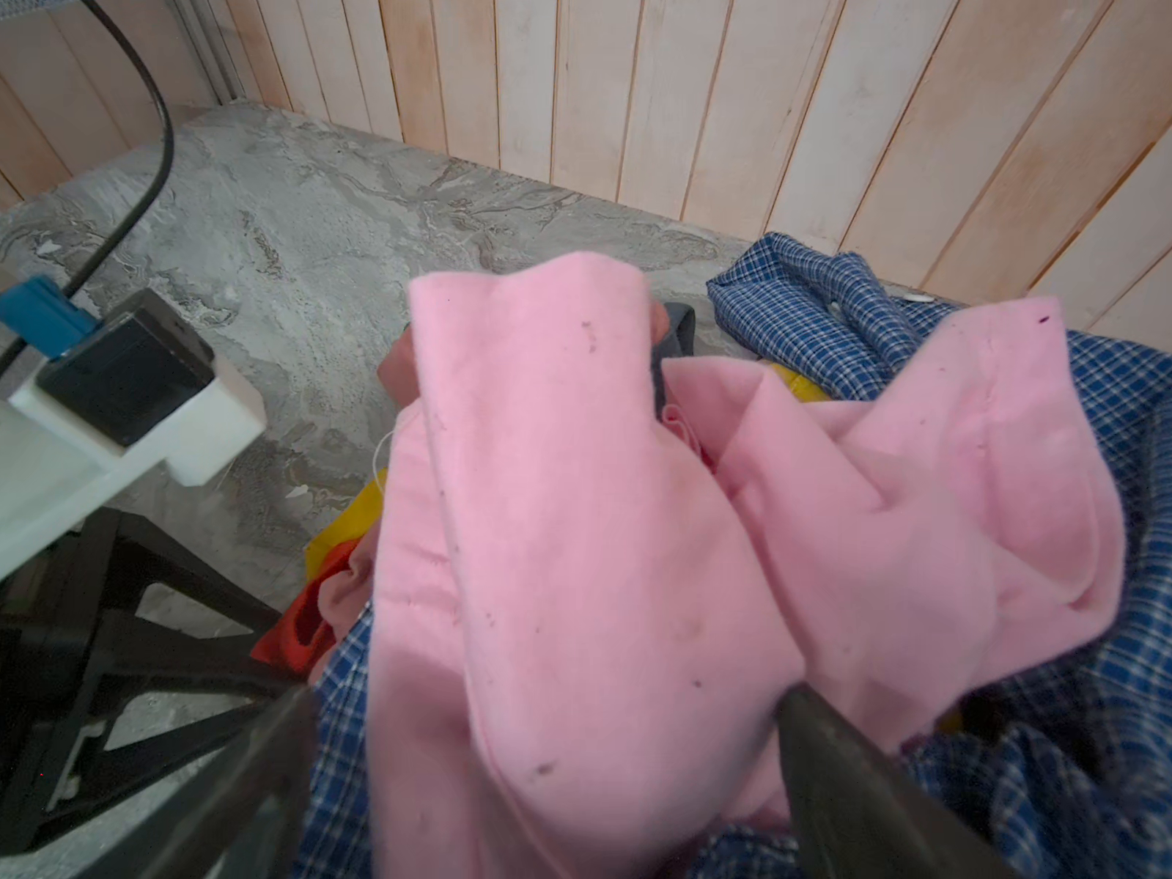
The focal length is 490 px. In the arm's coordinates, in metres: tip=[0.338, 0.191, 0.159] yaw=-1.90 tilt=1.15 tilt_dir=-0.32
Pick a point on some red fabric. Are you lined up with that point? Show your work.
Red fabric: pixel (298, 639)
Spot straight below the gripper: (541, 710)
Offset right in the picture ≈ -0.095 m
Offset up in the picture ≈ 0.041 m
Picture right, in the arm's axes = (cos(yaw), sin(yaw)) = (cos(-1.90), sin(-1.90)) = (-0.323, -0.946)
Picture up, in the arm's axes = (-sin(yaw), cos(yaw)) = (0.946, -0.323)
Move = offset right × picture right + offset up × picture up = -0.095 × (-0.323, -0.946) + 0.041 × (0.946, -0.323) = (0.069, 0.077) m
Target = tip + move = (0.338, 0.191) + (0.069, 0.077) = (0.407, 0.268) m
Length of the move = √(0.069² + 0.077²) = 0.103 m
Lined up (within 0.02 m)? 0.103 ≥ 0.02, so no
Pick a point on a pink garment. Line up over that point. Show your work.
Pink garment: pixel (611, 591)
Spot straight below the gripper: (541, 710)
Offset right in the picture ≈ 0.013 m
Offset up in the picture ≈ 0.014 m
Picture right, in the arm's axes = (cos(yaw), sin(yaw)) = (cos(-1.90), sin(-1.90)) = (-0.323, -0.946)
Picture up, in the arm's axes = (-sin(yaw), cos(yaw)) = (0.946, -0.323)
Move = offset right × picture right + offset up × picture up = 0.013 × (-0.323, -0.946) + 0.014 × (0.946, -0.323) = (0.009, -0.017) m
Target = tip + move = (0.338, 0.191) + (0.009, -0.017) = (0.347, 0.174) m
Length of the move = √(0.009² + (-0.017)²) = 0.019 m
Lined up already (within 0.02 m)? 0.019 < 0.02, so yes
